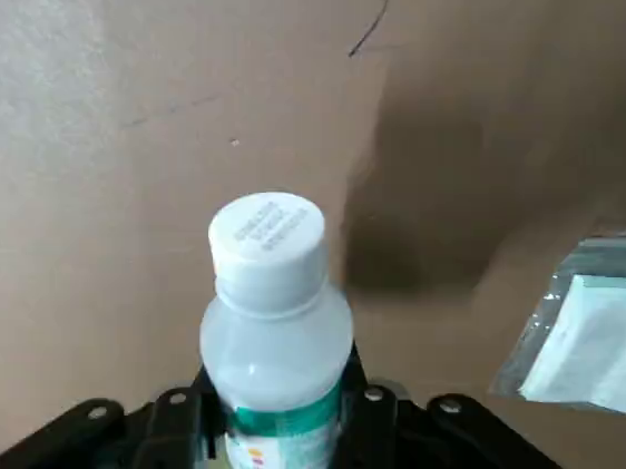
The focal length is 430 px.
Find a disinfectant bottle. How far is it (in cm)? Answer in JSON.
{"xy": [277, 324], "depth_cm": 10.4}
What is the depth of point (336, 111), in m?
0.147
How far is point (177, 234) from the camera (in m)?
0.189
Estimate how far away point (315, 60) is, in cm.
13.8
